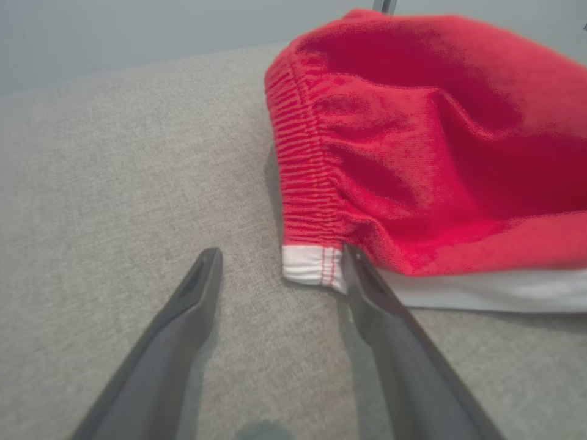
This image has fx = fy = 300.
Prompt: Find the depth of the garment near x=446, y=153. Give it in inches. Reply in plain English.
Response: Along the camera's viewing axis, the garment near x=446, y=153 is 4.2 in out.

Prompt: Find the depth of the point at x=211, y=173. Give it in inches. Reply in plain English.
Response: Along the camera's viewing axis, the point at x=211, y=173 is 5.7 in out.

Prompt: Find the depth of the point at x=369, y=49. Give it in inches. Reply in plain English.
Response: Along the camera's viewing axis, the point at x=369, y=49 is 4.1 in out.

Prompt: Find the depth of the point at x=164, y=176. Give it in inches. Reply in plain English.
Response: Along the camera's viewing axis, the point at x=164, y=176 is 5.5 in out.

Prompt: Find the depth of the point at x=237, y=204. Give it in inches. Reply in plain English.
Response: Along the camera's viewing axis, the point at x=237, y=204 is 5.2 in out.

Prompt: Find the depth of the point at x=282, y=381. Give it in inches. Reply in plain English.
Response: Along the camera's viewing axis, the point at x=282, y=381 is 3.5 in out.

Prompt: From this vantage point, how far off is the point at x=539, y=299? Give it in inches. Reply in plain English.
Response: The z-distance from the camera to the point at x=539, y=299 is 3.7 in.

